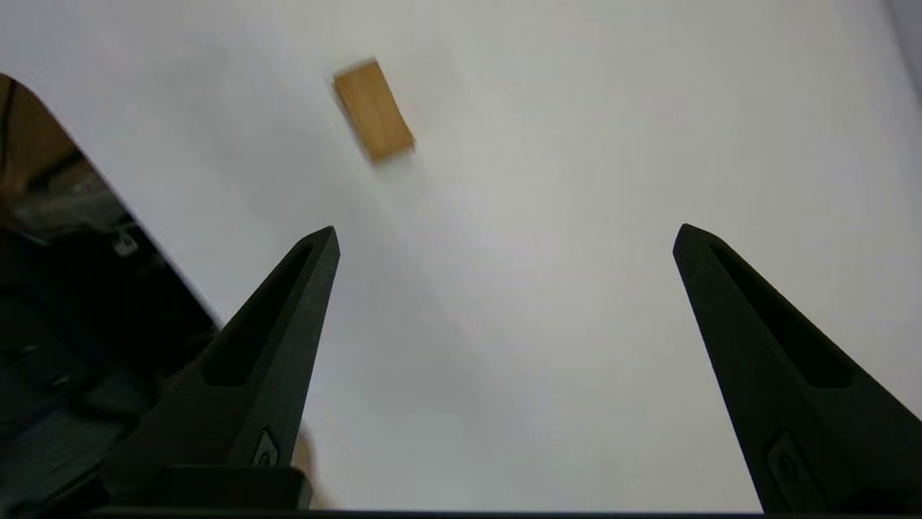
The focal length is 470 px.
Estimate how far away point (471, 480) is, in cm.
41.7
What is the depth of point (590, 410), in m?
0.424
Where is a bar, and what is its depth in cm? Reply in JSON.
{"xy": [372, 109], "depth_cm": 32.2}
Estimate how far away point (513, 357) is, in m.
0.408
